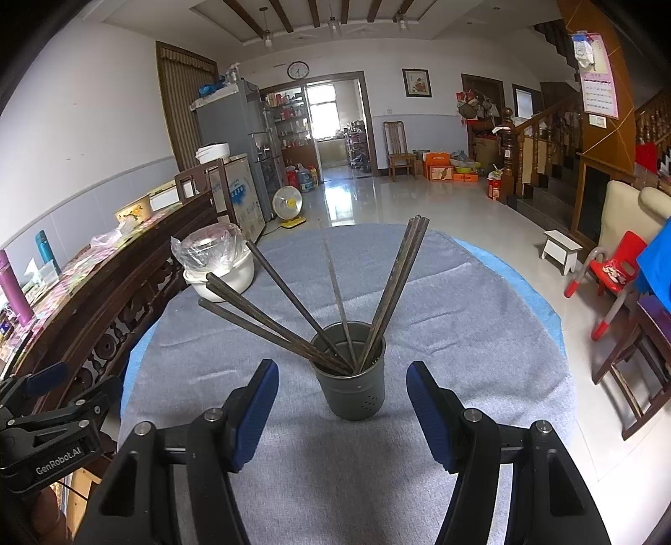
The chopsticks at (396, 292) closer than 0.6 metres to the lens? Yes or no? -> yes
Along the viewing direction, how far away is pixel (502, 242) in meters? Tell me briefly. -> It's roughly 1.83 metres from the lens.
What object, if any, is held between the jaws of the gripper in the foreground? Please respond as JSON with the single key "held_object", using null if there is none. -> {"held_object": null}
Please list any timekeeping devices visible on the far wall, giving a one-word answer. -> Clock
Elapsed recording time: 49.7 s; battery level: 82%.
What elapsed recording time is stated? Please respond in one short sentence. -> The elapsed recording time is 49.7 s.
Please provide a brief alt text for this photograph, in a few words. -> Cup of dark sticks on a cloth-covered table
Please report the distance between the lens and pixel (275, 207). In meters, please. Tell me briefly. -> Approximately 2.54 metres.
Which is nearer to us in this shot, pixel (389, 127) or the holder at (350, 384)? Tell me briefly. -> Going with the holder at (350, 384).
